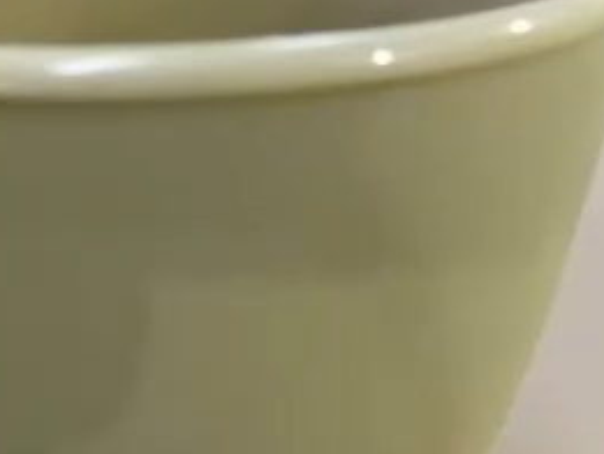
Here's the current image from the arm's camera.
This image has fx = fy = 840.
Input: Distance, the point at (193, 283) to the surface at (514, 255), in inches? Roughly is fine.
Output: 1 in
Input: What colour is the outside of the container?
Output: It is a muted olive green.
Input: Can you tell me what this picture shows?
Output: It is a close-up of a smooth, glossy green container with a rounded rim, seen against a pale background at the lower right.
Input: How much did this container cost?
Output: I can't tell its price from the photo.
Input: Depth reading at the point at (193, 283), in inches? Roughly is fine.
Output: 2 in
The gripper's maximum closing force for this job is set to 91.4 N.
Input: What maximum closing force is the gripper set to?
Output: The maximum closing force is set to 91.4 N.
